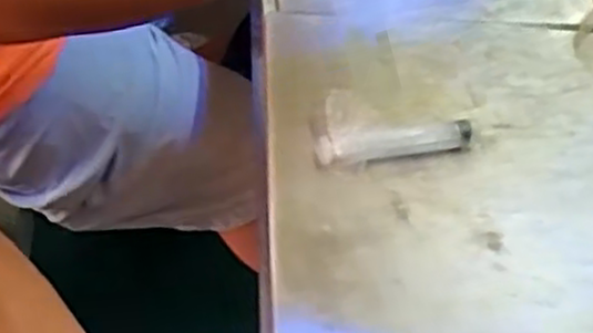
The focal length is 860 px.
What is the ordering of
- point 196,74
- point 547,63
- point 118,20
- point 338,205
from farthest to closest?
1. point 196,74
2. point 547,63
3. point 338,205
4. point 118,20

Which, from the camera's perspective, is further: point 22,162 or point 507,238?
point 22,162

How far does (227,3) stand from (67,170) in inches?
14.55

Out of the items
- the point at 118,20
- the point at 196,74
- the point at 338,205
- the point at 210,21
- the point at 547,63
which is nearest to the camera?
the point at 118,20

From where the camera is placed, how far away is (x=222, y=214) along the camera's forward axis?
98.2 cm

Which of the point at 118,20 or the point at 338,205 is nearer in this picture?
the point at 118,20

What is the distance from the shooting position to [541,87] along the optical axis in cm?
73.8

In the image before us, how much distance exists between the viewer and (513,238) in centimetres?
64.5

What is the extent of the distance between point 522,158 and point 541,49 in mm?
123

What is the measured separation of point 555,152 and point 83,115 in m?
0.42

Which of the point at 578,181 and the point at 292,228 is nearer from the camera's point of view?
the point at 292,228

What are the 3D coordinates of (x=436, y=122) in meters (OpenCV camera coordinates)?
(0.103, -0.033, 0.679)

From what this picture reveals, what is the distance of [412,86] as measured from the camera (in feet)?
2.31

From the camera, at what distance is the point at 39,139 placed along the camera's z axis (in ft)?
2.70

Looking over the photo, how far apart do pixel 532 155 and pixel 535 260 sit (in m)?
0.09

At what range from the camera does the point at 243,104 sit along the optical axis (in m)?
0.94

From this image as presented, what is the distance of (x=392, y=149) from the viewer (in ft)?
2.17

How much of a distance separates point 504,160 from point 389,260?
0.444 feet

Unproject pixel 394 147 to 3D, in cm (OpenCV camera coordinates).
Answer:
(7.1, -1.4, 66.4)

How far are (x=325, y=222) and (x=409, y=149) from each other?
0.10m

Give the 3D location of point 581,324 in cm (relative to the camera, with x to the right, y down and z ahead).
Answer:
(18.9, 10.8, 61.6)

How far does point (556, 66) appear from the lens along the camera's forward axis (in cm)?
75.1

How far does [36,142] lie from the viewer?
82.2cm
